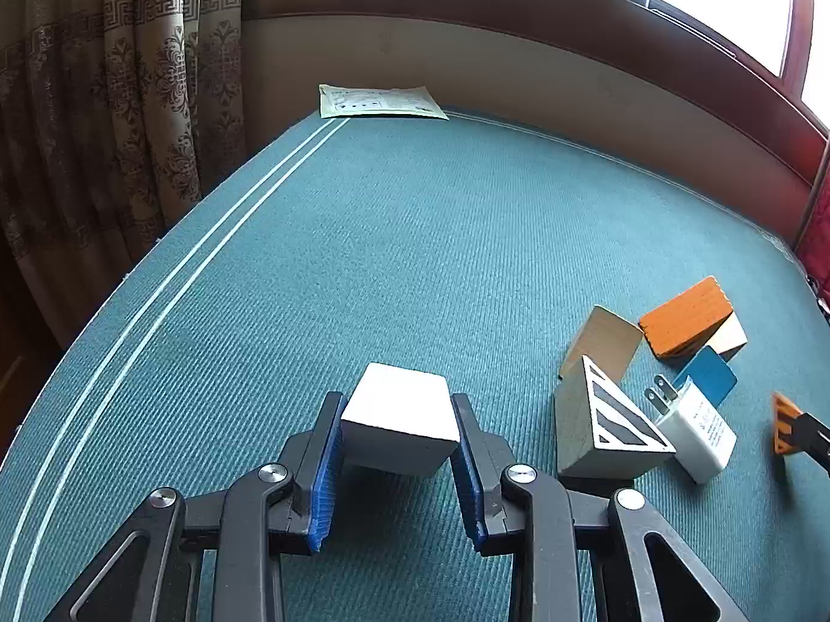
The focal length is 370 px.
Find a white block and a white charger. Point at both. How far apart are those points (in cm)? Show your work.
White block: at (394, 410), depth: about 9.9 cm
White charger: at (696, 431), depth: about 11.7 cm
Gap across the image: about 13.7 cm
Depth gap = 11.7 - 9.9 = 1.8 cm
Total distance = sqrt(gap across the image^2 + depth gap^2) = sqrt(13.7^2 + 1.8^2) = 13.8 cm
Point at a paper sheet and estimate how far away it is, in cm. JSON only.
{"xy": [382, 102], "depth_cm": 39.5}
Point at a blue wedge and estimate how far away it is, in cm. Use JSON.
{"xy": [708, 374], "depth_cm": 14.2}
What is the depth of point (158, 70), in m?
0.374
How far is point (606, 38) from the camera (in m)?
0.352
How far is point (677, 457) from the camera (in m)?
0.126
